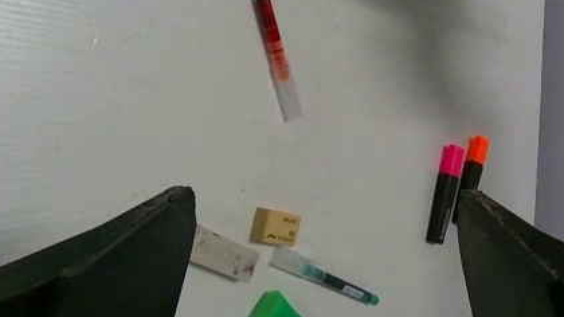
can u tell if the tan eraser at (277, 229) is left or right of gripper Answer: left
Approach-axis distance from fingertips to the tan eraser at (277, 229), please. Answer: 9.6 centimetres
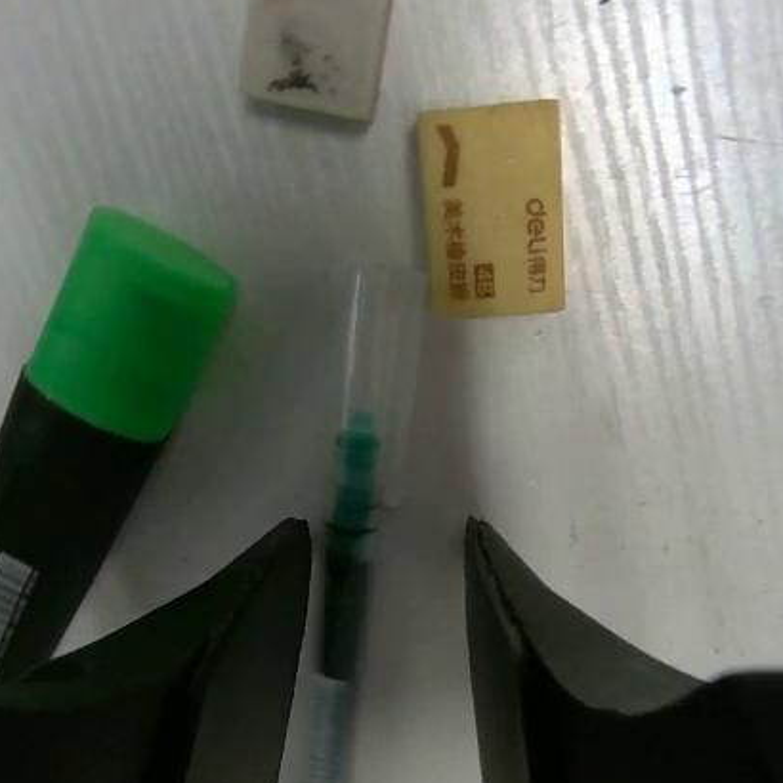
can u tell if the tan eraser is left or right of gripper Answer: right
Approach-axis distance from fingertips to the green-capped highlighter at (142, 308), please. Answer: 1.3 centimetres
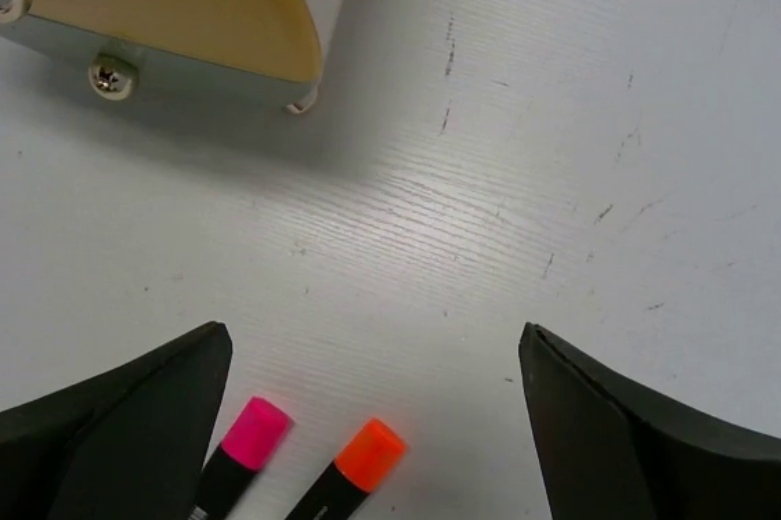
can u tell if the small knob at (112, 75) is left or right of gripper Answer: left
Approach-axis distance from fingertips to the small knob at (112, 75), please. Answer: 16.2 centimetres
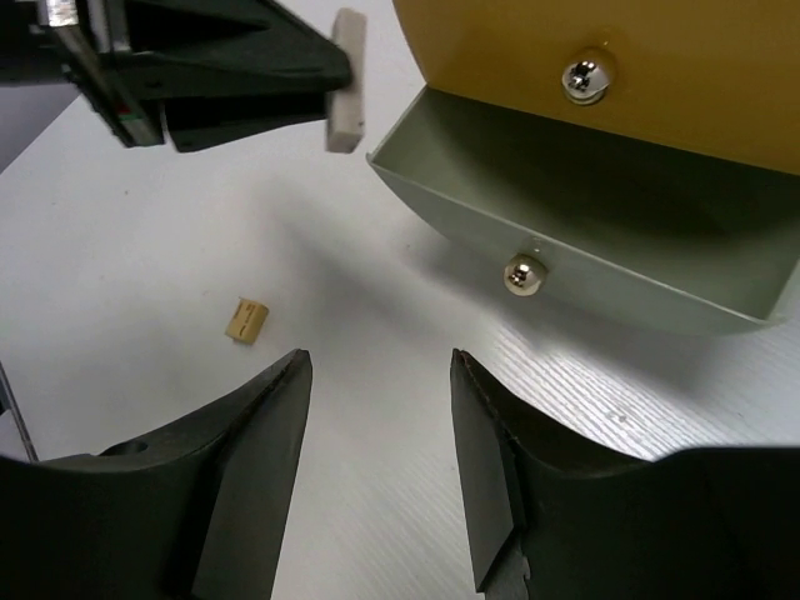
can u tell if the small tan eraser at (245, 325) is left or right of gripper Answer: left
Approach-axis distance from fingertips to the small tan eraser at (245, 325), please. Answer: 14.8 centimetres
